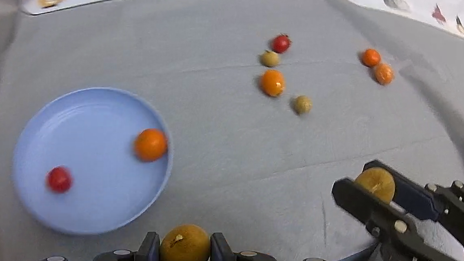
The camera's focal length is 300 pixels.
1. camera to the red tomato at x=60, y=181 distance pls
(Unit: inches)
12.8
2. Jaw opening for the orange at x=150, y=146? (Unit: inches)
1.5
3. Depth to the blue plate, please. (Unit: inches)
14.6
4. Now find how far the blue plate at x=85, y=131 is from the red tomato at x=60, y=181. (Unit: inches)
3.1
